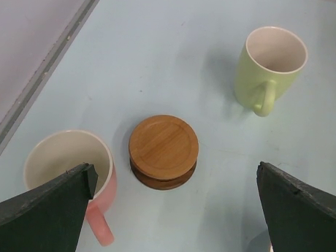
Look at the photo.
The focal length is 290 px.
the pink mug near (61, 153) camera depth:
0.307 metres
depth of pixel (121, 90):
0.447 metres
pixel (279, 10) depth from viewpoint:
0.559 metres
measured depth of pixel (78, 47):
0.489 metres
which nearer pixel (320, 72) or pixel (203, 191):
pixel (203, 191)
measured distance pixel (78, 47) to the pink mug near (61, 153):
0.247 metres
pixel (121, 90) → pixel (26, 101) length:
0.164 metres
